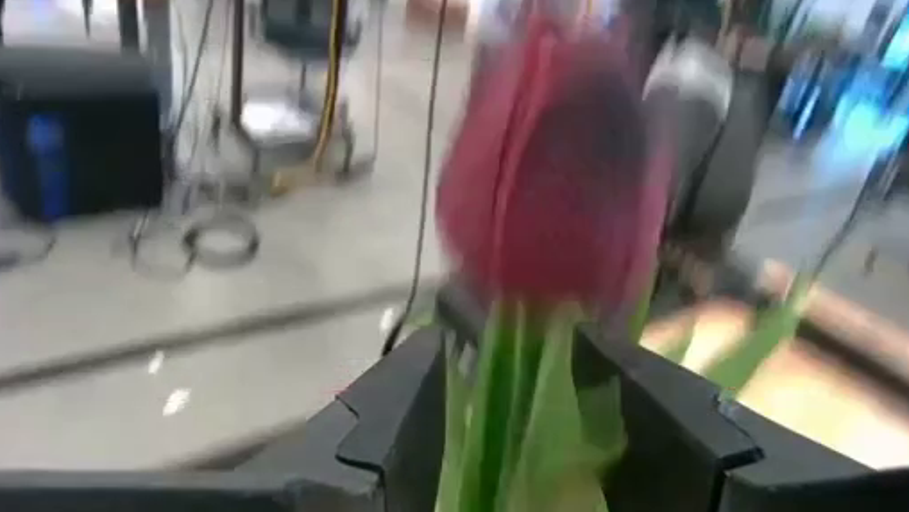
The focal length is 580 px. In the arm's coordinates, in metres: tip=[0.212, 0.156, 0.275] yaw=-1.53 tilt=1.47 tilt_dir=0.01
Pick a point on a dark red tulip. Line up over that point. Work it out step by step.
Dark red tulip: at (548, 179)
Spot straight below the gripper: (507, 357)
Error right in the picture ≈ -0.001 m
Error up in the picture ≈ 0.011 m
Picture right, in the arm's axes = (cos(yaw), sin(yaw)) = (cos(-1.53), sin(-1.53)) = (0.041, -0.999)
Picture up, in the arm's axes = (-sin(yaw), cos(yaw)) = (0.999, 0.041)
Move = error right × picture right + error up × picture up = -0.001 × (0.041, -0.999) + 0.011 × (0.999, 0.041) = (0.011, 0.001) m
Target = tip + move = (0.212, 0.156) + (0.011, 0.001) = (0.223, 0.157) m
Length of the move = √(0.011² + 0.001²) = 0.011 m
Already lined up (within 0.02 m)? 0.011 < 0.02, so yes
